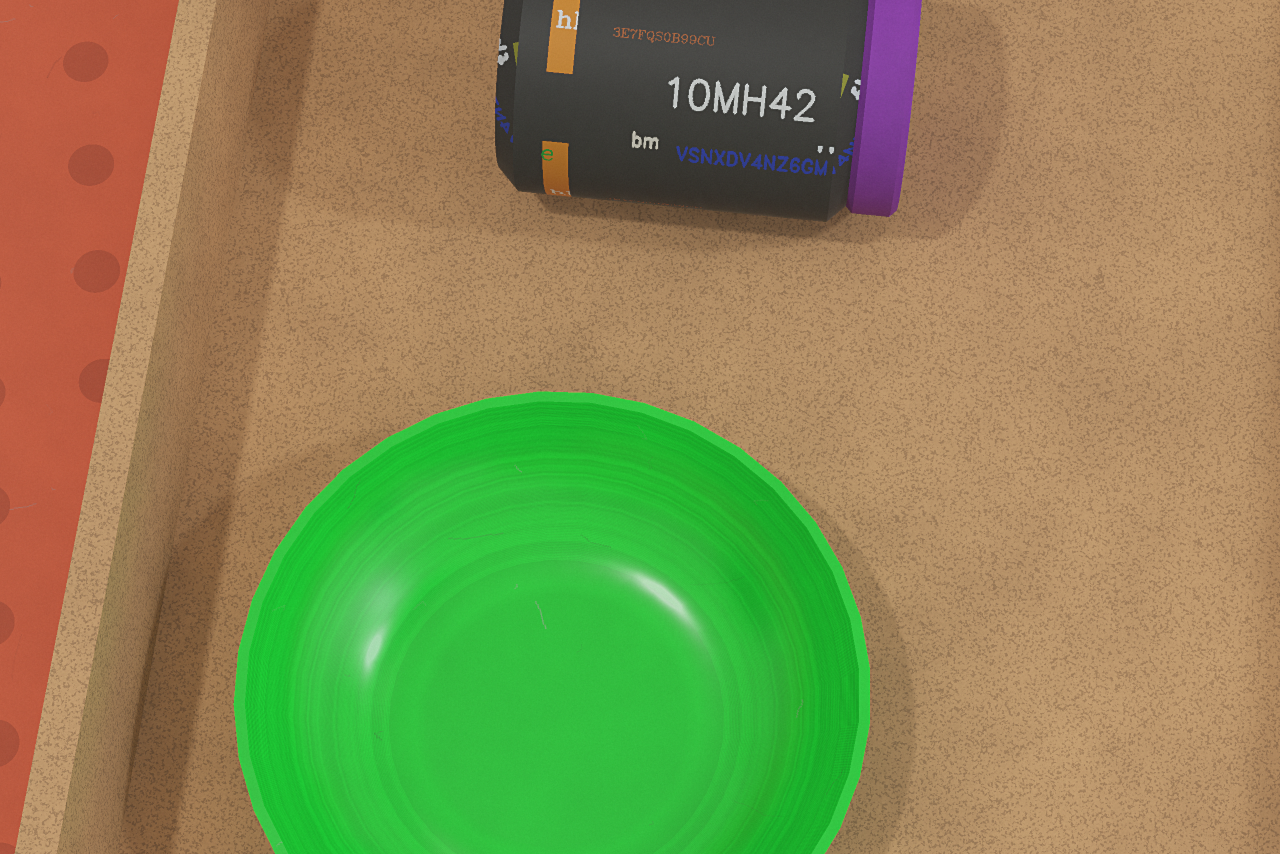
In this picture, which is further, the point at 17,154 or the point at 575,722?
the point at 17,154

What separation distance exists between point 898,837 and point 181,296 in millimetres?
251

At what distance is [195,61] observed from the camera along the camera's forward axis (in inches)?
32.23

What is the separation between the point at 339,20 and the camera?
0.91 m

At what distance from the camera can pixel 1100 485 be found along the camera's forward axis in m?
0.85

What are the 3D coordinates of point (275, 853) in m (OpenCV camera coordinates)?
(-0.097, 0.113, 0.773)

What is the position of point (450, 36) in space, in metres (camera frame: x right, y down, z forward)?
(-0.059, -0.121, 0.902)

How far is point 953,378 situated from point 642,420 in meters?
0.10

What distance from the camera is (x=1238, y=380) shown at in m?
0.86

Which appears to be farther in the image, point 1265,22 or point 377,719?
point 1265,22

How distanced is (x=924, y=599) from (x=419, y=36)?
236mm

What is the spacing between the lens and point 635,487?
83.0cm

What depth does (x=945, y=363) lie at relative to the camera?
86.2 centimetres

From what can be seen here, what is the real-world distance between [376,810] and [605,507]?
0.11m

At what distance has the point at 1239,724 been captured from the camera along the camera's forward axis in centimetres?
82.2

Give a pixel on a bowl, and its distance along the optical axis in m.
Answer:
[553,646], 0.827 m

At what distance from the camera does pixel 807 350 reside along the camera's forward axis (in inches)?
34.00
